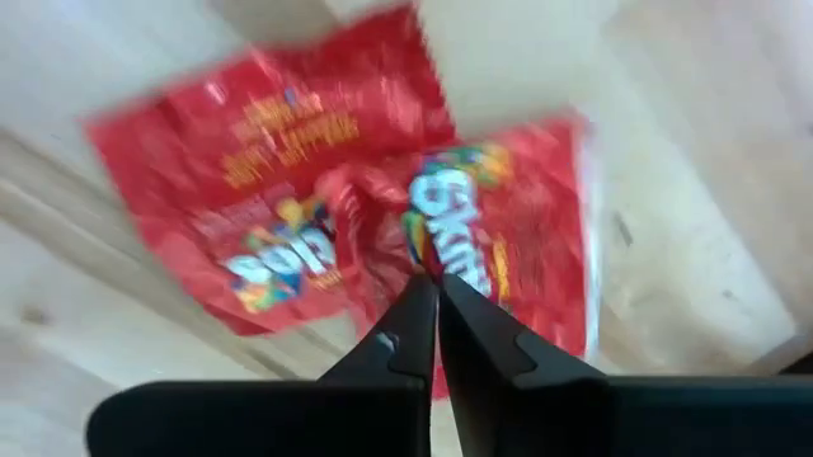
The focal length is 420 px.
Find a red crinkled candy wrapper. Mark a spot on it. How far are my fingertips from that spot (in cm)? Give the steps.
Where the fingertips would meet: at (446, 296), depth ≈ 10.9 cm
Red crinkled candy wrapper: at (219, 150), depth ≈ 10.2 cm
Ahead = object depth - fingertip depth = 10.2 - 10.9 = -0.7 cm
Right of the fingertips ≈ -5.7 cm
Down from the fingertips ≈ -3.7 cm
Distance = √(ahead² + right² + down²) = √((-0.7)² + (-5.7)² + (-3.7)²) = 6.8 cm
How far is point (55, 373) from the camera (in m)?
0.129
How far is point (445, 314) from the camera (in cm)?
8.9
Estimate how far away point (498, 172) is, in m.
0.108
